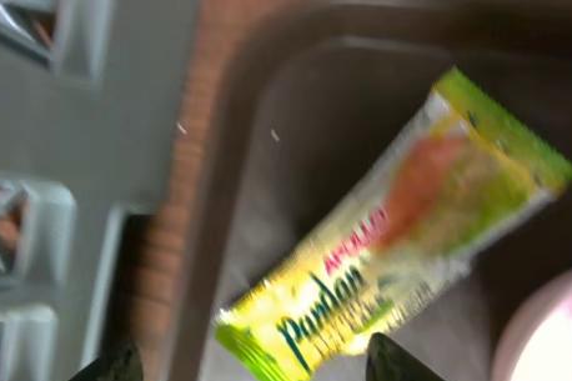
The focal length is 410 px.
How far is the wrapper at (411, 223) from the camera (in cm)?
15.1
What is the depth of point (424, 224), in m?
0.15
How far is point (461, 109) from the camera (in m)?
0.14
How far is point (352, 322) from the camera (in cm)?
15.1
